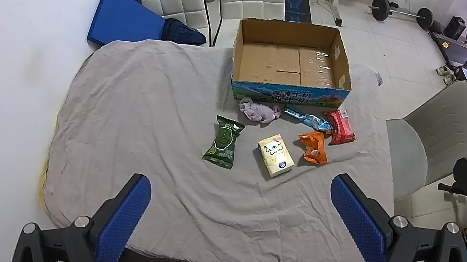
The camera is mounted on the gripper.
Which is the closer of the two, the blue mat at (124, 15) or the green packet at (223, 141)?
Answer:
the green packet
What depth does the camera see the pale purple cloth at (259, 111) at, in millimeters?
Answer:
~575 mm
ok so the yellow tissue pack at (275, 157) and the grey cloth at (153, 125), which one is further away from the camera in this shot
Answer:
the grey cloth
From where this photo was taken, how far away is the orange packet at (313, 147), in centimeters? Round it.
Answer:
~53 cm
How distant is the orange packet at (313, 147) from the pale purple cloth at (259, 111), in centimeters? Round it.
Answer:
~17 cm
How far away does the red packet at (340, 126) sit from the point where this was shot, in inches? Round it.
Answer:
~22 in
